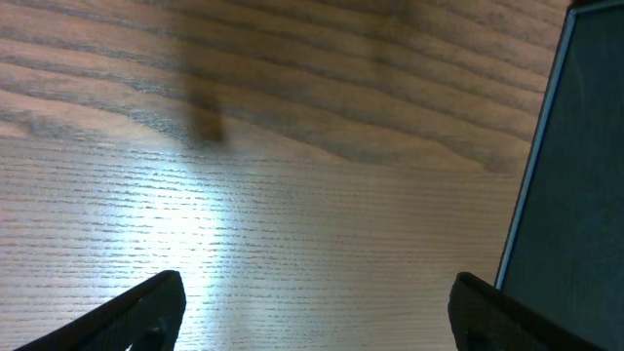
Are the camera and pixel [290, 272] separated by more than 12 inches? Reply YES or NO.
NO
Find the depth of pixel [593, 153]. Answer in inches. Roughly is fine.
6 inches
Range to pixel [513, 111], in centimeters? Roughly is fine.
17 centimeters
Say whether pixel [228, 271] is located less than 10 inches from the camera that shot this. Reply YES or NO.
YES
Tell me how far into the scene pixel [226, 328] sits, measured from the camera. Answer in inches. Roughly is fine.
7 inches
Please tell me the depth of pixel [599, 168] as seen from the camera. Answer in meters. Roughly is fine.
0.15 meters
